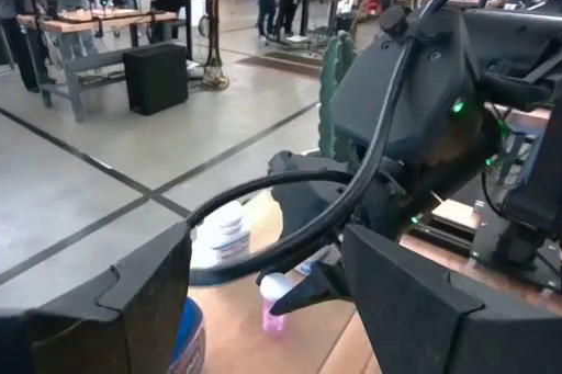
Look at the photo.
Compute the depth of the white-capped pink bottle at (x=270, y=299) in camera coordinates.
30.4 cm
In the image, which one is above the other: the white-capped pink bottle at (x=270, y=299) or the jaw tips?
The jaw tips
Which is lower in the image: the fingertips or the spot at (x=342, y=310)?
The spot at (x=342, y=310)
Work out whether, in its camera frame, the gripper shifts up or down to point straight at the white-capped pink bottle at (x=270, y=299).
Down
